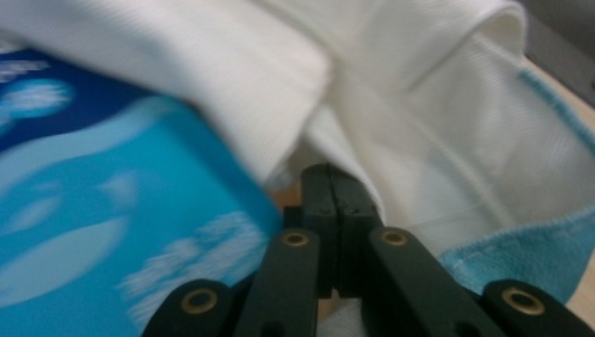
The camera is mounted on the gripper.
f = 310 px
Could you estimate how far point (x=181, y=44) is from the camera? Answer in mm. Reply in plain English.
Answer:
From the lens, point (x=181, y=44) is about 85 mm away.
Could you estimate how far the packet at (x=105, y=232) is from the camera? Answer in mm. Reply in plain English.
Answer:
From the lens, the packet at (x=105, y=232) is about 75 mm away.
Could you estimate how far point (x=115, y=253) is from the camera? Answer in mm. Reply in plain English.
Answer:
From the lens, point (x=115, y=253) is about 73 mm away.
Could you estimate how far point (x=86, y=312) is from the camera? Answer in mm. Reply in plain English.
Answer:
From the lens, point (x=86, y=312) is about 68 mm away.
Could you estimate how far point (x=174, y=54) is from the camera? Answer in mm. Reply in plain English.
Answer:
From the lens, point (x=174, y=54) is about 84 mm away.
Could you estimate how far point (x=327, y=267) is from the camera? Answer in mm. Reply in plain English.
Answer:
From the lens, point (x=327, y=267) is about 74 mm away.
